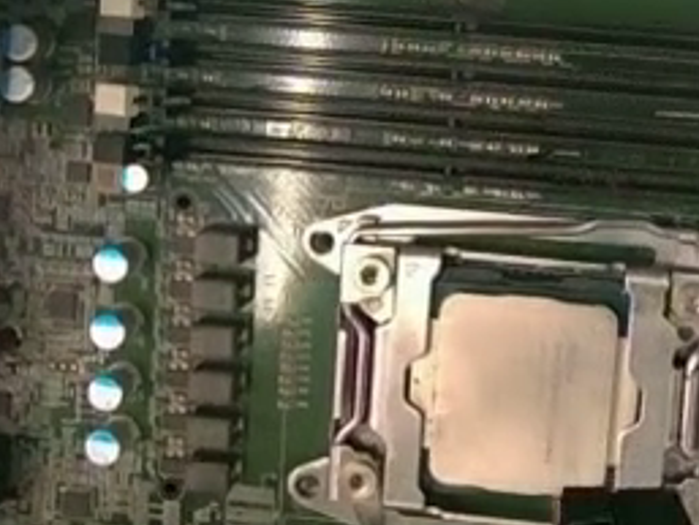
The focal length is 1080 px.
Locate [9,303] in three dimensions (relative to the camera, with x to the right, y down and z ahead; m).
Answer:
(-0.076, 0.008, 0.267)

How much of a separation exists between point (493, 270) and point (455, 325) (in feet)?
0.047

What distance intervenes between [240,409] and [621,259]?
0.307 ft

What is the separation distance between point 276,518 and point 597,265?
9.6cm

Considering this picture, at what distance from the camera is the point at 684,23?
21.9 cm

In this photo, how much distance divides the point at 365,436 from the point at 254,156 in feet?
0.220

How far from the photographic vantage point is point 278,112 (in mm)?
243

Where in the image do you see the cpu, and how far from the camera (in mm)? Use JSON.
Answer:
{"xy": [531, 395], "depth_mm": 236}

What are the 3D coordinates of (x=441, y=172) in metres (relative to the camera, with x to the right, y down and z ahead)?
(0.020, -0.020, 0.238)

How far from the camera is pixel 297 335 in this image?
0.831 feet

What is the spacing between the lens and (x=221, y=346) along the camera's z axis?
25.1 centimetres

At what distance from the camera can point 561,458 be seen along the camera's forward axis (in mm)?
238

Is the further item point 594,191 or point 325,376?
point 325,376

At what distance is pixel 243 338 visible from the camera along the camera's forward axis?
25.5 centimetres

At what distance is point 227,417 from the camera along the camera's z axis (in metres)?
0.256

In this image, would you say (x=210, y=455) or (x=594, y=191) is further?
(x=210, y=455)

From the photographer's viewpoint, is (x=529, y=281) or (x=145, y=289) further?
(x=145, y=289)

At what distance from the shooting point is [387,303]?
244 mm
